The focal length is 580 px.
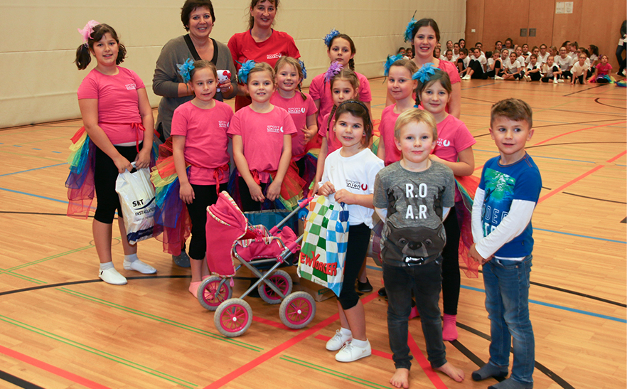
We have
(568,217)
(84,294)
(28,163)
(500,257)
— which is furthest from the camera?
(28,163)

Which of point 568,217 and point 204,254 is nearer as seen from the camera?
point 204,254

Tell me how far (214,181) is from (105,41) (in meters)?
1.01

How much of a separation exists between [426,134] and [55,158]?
5.60 m

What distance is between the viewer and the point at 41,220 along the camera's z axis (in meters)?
4.57

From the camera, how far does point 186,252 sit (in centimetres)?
391

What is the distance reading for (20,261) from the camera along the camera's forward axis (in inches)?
148

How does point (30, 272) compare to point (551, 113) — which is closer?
point (30, 272)

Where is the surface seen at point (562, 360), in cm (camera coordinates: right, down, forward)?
(110, 74, 261)

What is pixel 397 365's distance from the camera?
245 cm

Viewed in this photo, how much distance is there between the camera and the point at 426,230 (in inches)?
91.1

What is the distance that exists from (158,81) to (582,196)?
3.82 meters

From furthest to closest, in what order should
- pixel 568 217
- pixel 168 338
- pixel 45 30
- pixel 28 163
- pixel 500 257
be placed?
1. pixel 45 30
2. pixel 28 163
3. pixel 568 217
4. pixel 168 338
5. pixel 500 257

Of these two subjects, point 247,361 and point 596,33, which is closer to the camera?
point 247,361

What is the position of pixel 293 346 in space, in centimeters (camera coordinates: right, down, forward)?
(-11, 72, 275)

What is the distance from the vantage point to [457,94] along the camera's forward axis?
10.4 ft

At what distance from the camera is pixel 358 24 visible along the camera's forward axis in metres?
14.8

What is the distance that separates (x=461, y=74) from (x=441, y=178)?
1465cm

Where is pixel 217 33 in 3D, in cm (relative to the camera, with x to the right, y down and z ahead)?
(-189, -308, 1107)

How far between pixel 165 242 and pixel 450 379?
1.92 m

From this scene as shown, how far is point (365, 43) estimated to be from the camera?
15.1 meters

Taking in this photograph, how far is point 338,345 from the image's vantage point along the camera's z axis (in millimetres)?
2712

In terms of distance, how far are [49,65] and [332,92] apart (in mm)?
7029
